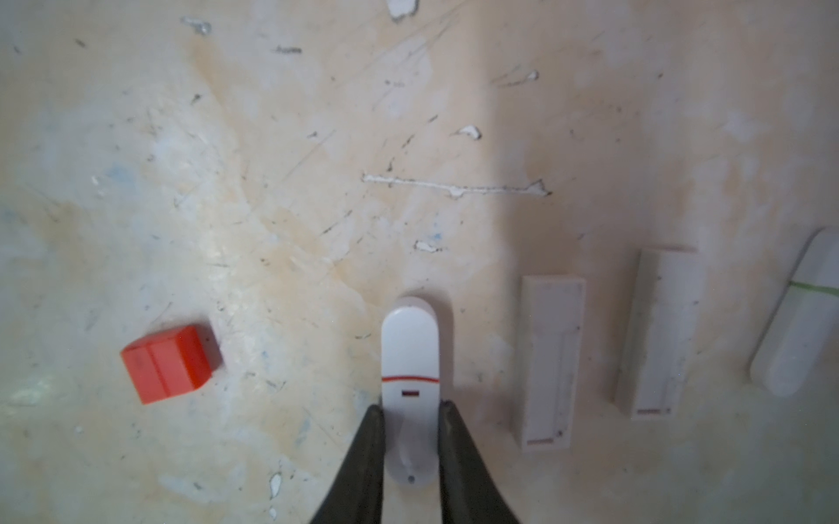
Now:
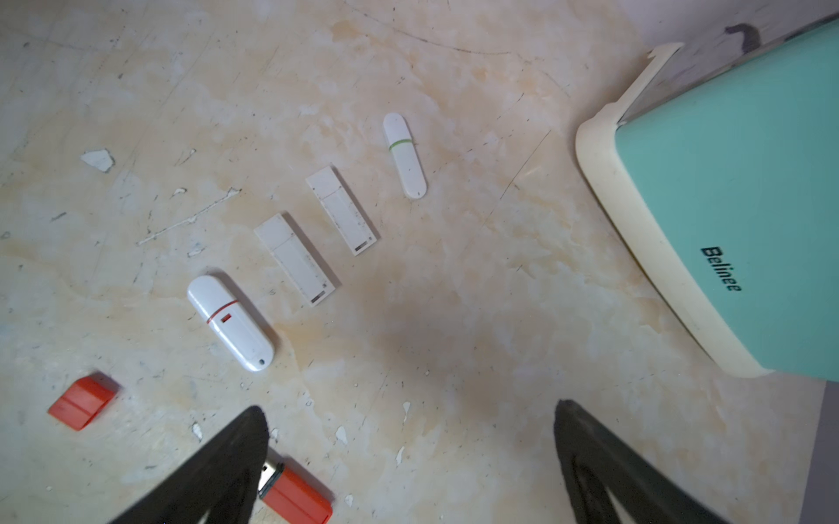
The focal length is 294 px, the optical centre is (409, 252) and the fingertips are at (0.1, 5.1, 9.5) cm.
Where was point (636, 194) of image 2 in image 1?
out of view
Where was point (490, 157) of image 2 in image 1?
out of view
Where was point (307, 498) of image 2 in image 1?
out of view
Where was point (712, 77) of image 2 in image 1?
out of view
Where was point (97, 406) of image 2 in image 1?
[181, 386]
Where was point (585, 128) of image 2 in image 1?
out of view
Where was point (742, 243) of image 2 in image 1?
out of view
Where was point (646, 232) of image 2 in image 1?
out of view
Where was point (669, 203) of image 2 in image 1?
out of view
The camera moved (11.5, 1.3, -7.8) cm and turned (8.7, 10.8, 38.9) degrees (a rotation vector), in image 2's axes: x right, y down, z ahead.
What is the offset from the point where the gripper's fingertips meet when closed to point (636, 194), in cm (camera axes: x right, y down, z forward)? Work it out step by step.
Same point in image 1: out of view, so can't triangulate
Depth ≈ 23.9 cm
Right of the camera ≈ 18.5 cm
Down from the camera ≈ -4.3 cm
Offset = (right, down, depth) - fingertips = (18.5, -4.3, 23.9) - (0.1, 5.1, 9.5) = (18.4, -9.4, 14.4) cm
Would closing now pinch that exact spot? no
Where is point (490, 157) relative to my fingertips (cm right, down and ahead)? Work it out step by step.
Same point in image 1: out of view, so can't triangulate
Depth ≈ 24.2 cm
Right of the camera ≈ 6.7 cm
Down from the camera ≈ -7.3 cm
Offset = (right, down, depth) - fingertips = (6.7, -7.3, 24.2) - (0.1, 5.1, 9.5) = (6.6, -12.4, 14.7) cm
Would closing now pinch that exact spot? no
